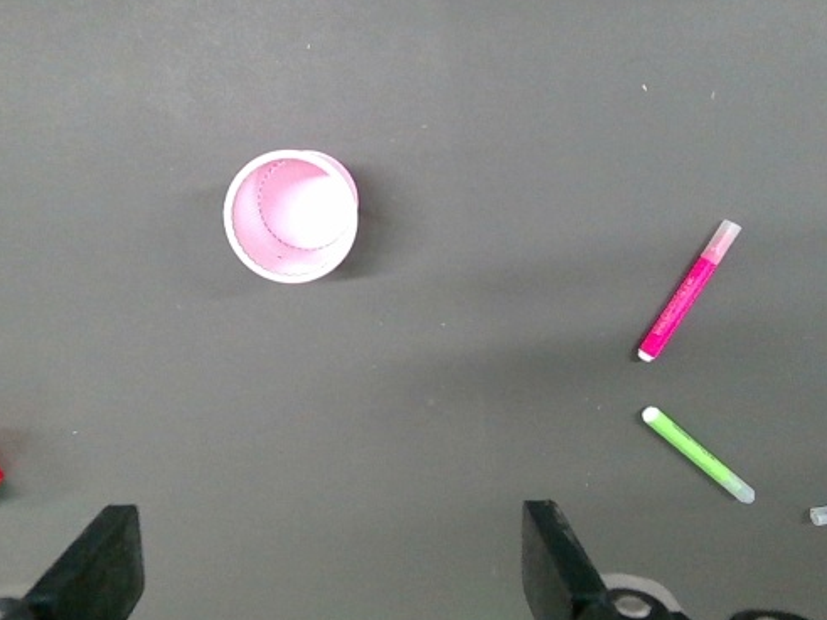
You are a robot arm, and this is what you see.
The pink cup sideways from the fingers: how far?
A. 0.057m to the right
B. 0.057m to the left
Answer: B
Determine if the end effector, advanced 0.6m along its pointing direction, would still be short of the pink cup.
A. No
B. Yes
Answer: A
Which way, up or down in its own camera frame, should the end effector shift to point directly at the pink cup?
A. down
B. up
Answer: B
